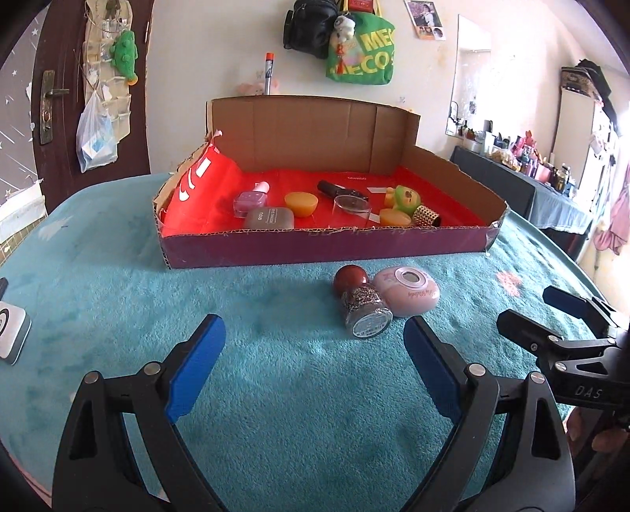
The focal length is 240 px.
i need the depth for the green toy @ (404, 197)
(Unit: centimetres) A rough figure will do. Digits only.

28

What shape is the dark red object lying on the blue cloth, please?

It is round, like a ball.

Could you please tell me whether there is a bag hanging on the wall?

Yes, there is.

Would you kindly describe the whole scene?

An open cardboard box with a red lining sits on a blue, towel-like cloth and holds several small items, including a clear cup and yellow-orange objects. A few more small objects lie on the cloth in front of it, between black gripper jaws with blue pads. Behind are a door, bags hanging on a pale wall, and a table crowded with small items on the right.

